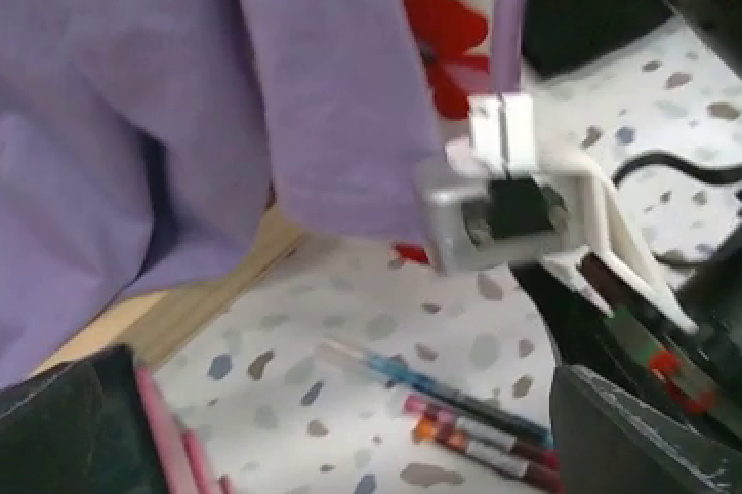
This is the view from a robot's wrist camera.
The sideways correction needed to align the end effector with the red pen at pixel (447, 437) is 4.9 centimetres right.
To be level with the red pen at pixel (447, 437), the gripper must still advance 11.8 centimetres.
